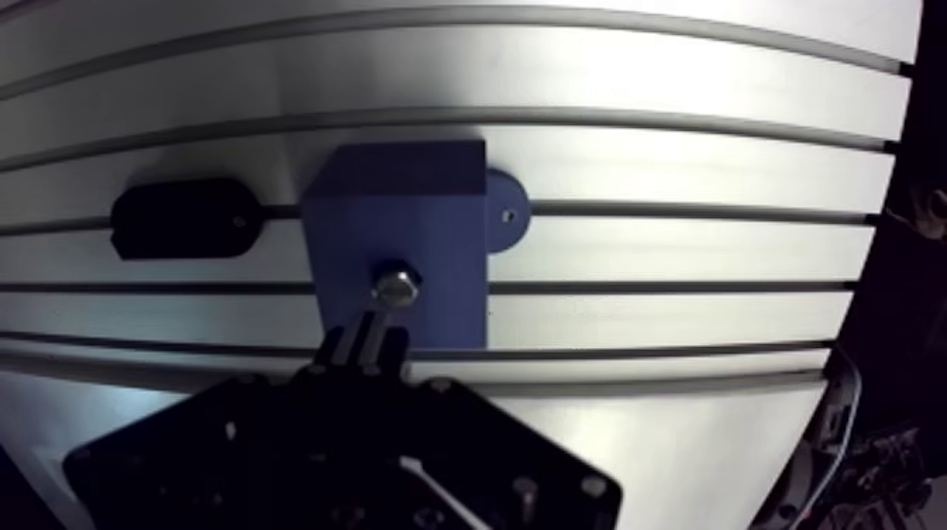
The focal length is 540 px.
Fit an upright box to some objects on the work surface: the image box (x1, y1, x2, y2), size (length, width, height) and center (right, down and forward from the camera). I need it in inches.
- black plastic part: [111, 178, 265, 259]; [3.9, 1.6, 0.8]; [-6.5, -1.1, 10.8] in

